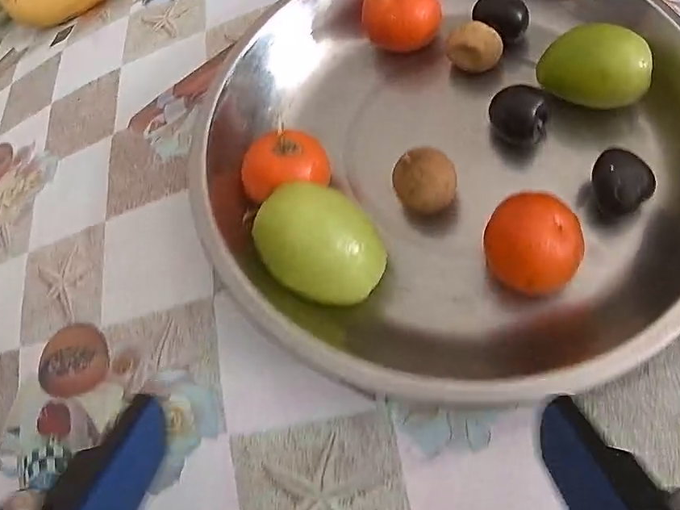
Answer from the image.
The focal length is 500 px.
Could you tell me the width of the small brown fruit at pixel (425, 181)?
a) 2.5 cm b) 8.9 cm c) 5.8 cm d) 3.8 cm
a
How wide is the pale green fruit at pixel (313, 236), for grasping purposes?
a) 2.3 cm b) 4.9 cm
b
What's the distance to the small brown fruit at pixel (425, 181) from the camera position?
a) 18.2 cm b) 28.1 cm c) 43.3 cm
a
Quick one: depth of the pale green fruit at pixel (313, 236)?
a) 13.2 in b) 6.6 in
b
